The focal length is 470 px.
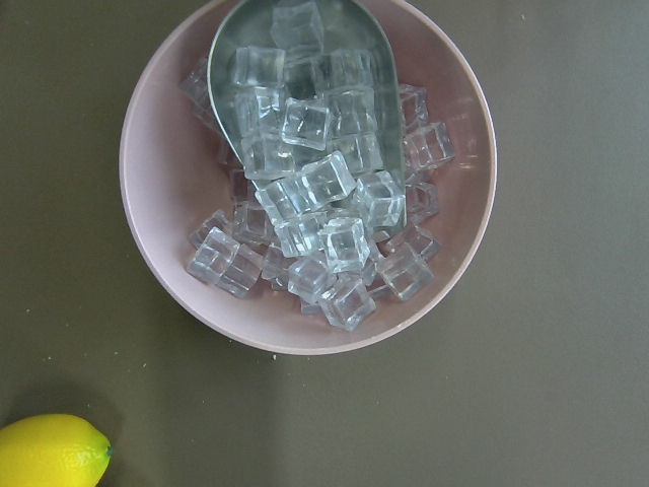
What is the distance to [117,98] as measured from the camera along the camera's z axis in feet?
1.142

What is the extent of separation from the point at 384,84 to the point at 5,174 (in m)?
0.295

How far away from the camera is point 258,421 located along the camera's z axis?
36.0 centimetres

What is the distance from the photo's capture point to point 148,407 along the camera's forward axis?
0.361m

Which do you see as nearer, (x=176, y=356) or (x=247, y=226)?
(x=247, y=226)

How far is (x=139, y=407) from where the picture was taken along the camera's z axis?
0.361 meters

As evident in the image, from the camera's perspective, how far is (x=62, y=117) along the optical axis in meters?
0.349

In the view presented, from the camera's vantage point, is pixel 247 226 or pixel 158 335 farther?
pixel 158 335

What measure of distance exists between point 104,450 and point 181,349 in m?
0.085

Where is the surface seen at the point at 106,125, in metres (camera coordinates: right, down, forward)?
(-0.163, -0.087, 0.349)

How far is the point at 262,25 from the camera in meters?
0.248

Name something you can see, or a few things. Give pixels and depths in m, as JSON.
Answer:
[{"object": "metal scoop", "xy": [228, 52], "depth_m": 0.249}, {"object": "pink bowl", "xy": [162, 233], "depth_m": 0.275}]

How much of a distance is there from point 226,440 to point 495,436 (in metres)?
0.205

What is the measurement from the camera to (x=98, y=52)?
34.6 cm

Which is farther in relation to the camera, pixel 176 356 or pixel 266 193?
pixel 176 356

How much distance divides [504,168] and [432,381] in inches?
6.59

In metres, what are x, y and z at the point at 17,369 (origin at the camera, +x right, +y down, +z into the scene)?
(-0.238, 0.099, 0.361)

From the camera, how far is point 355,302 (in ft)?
0.893
